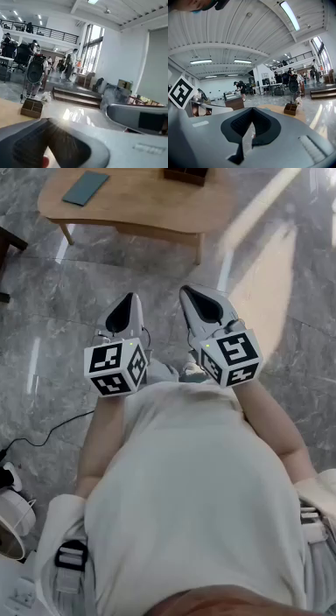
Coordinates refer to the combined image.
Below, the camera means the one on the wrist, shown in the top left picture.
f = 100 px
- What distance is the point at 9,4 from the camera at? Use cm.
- 175.4 centimetres
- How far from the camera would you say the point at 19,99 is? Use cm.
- 176.7 centimetres
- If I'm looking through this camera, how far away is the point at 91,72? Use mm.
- 4563 millimetres
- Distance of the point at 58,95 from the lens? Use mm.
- 2678 millimetres
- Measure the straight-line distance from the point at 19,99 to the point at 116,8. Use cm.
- 334.0 centimetres
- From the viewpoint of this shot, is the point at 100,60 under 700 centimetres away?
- Yes
